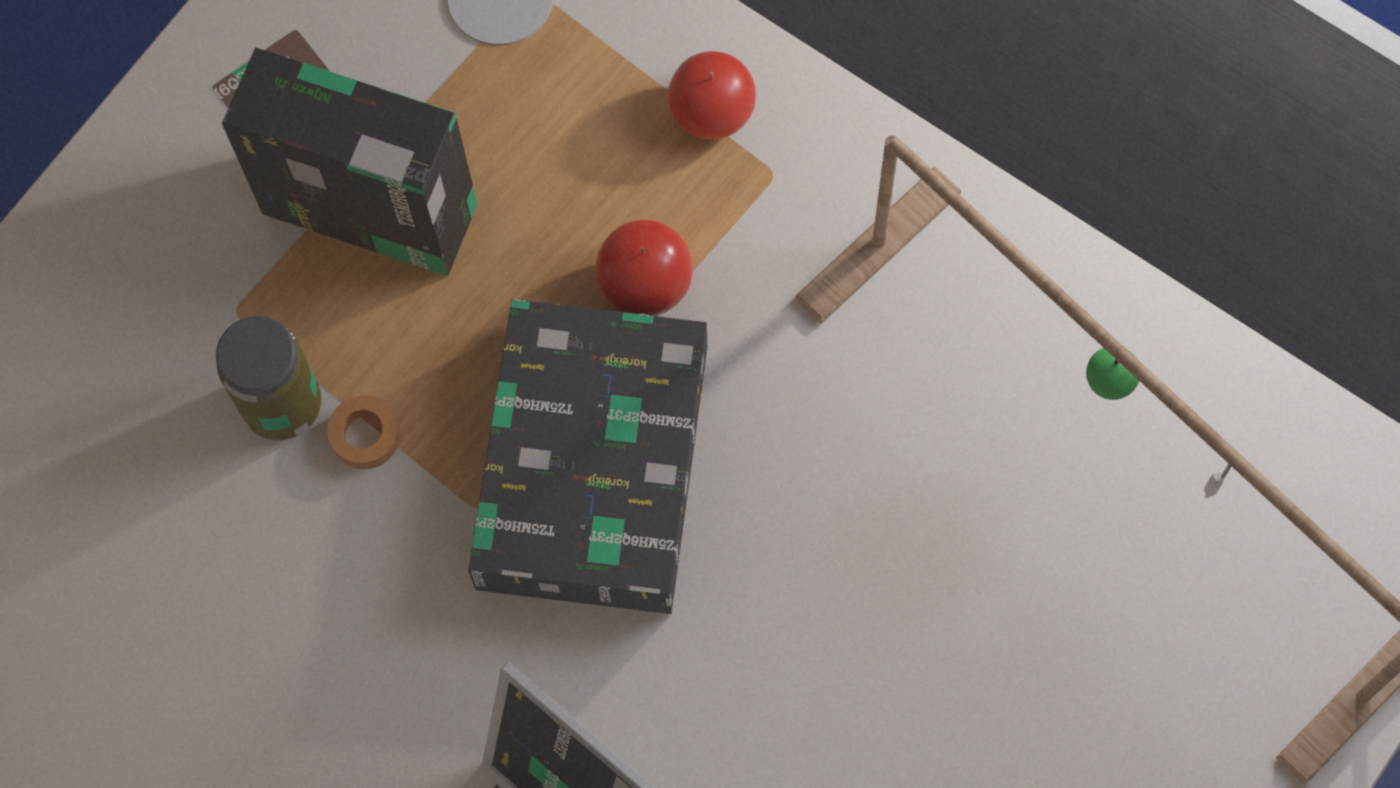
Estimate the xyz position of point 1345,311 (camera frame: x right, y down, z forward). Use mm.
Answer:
(589, -75, 2503)

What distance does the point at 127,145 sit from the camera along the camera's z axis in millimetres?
2257

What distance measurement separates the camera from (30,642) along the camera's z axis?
2.130 m

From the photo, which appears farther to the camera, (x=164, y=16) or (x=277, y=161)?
(x=164, y=16)

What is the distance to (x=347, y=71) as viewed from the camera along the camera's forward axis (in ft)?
7.462

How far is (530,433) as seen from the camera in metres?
2.111

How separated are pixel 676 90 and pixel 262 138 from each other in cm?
34.7

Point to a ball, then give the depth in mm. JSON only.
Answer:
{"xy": [1109, 377], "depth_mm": 1983}

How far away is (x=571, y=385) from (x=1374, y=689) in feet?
2.126

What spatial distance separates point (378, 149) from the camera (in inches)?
80.68

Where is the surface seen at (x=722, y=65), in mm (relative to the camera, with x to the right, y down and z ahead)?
(18, -264, 2201)

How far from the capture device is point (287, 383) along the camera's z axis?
2.076m

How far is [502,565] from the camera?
2.079m

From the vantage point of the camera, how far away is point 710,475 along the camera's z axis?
2.163 meters

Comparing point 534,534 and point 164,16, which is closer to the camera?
point 534,534

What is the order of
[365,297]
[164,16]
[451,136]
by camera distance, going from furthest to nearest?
[164,16], [365,297], [451,136]

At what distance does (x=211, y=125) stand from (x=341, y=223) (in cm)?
16.5

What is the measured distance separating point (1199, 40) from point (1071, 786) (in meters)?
0.623
